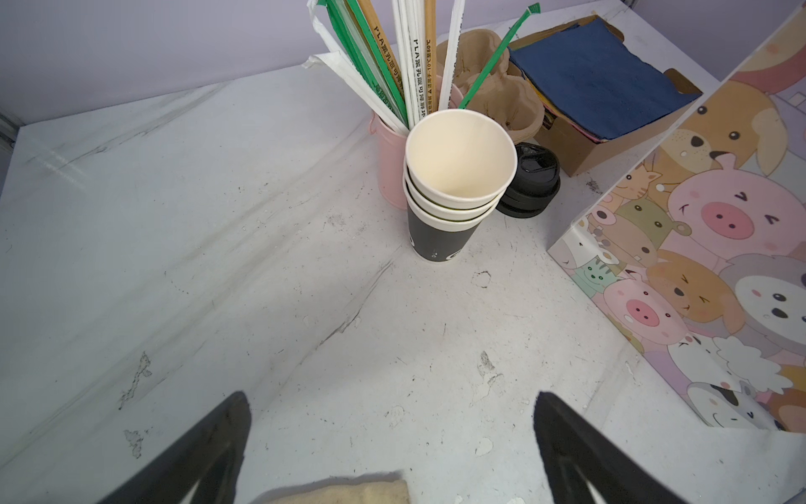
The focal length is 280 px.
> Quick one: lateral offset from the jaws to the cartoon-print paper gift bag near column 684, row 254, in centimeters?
right by 22.0 centimeters
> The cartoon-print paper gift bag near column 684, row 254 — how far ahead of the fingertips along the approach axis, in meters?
0.127 meters
